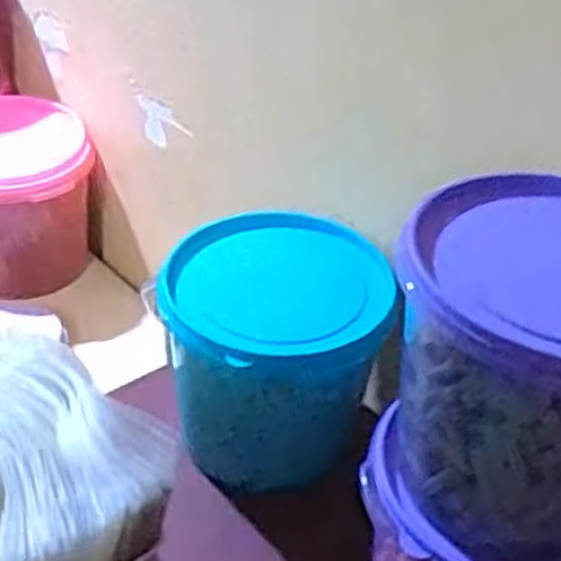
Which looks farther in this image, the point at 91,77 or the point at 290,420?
the point at 91,77

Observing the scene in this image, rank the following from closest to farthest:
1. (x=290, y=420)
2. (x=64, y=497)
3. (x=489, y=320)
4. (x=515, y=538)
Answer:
(x=489, y=320) → (x=515, y=538) → (x=64, y=497) → (x=290, y=420)

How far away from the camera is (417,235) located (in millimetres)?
535

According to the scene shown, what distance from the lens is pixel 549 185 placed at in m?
0.58

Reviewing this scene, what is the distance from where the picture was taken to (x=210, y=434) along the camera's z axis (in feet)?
2.60

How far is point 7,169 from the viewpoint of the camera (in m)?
1.22

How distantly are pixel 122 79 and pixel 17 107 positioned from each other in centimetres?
14.8

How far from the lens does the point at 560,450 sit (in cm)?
49.6

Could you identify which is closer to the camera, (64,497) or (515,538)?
(515,538)

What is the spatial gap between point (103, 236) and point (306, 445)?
1.800ft

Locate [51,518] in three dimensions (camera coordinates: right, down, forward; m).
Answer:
(-0.160, 0.166, 0.626)

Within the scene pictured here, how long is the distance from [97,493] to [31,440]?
8.3 cm

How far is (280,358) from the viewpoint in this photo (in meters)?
0.71

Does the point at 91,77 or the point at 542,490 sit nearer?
the point at 542,490

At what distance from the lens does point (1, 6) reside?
3.732 feet

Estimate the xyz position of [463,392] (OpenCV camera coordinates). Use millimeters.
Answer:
(107, 65, 504)

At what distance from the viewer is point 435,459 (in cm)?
55.5

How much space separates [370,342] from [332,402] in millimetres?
77

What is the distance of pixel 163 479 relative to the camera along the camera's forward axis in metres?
0.64

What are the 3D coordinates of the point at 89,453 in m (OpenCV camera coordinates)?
(-0.145, 0.132, 0.679)

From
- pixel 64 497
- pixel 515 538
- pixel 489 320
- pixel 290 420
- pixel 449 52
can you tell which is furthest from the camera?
pixel 449 52

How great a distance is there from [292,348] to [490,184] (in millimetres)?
221

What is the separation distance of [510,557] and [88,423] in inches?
13.43
